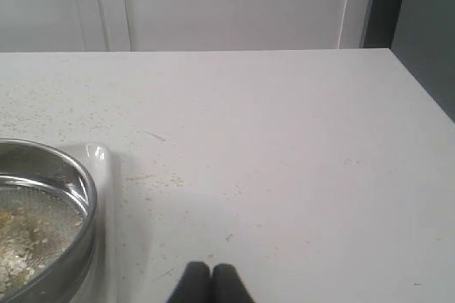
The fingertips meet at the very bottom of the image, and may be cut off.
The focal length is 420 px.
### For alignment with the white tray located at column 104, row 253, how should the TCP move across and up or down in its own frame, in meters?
0.083 m to the left / 0.102 m down

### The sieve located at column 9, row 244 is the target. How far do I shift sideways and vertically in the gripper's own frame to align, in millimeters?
162 mm to the left / 98 mm down

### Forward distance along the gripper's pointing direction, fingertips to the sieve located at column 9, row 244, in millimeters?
211 mm

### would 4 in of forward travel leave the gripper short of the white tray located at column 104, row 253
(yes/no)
yes

